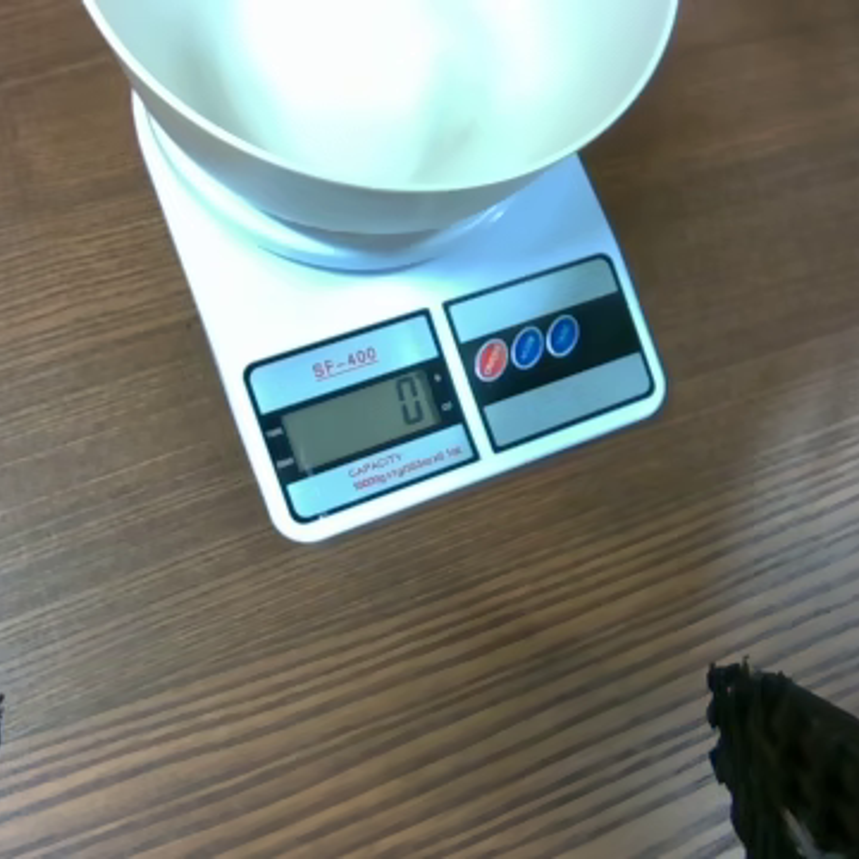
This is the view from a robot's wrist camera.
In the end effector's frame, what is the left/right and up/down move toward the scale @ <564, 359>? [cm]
right: 6.8 centimetres / down: 2.6 centimetres
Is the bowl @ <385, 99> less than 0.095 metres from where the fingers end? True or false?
false
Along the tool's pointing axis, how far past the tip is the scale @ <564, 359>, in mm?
about 189 millimetres
